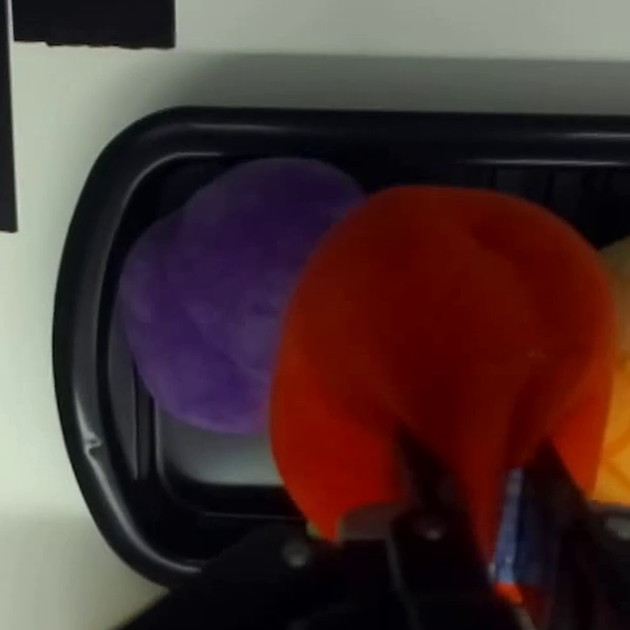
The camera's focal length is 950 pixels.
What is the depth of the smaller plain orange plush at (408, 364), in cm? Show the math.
Real size ≈ 5.6 cm
Endpoints: (280, 350), (610, 388)
Size in pixels = √((610 − 280)² + (388 − 350)²) = 332 px
Depth = focal length × real size ÷ size in pixels = 950 × 5.6 ÷ 332 = 16.0 cm
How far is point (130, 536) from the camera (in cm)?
31.0
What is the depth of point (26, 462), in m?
0.34
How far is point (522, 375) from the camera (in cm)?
15.0
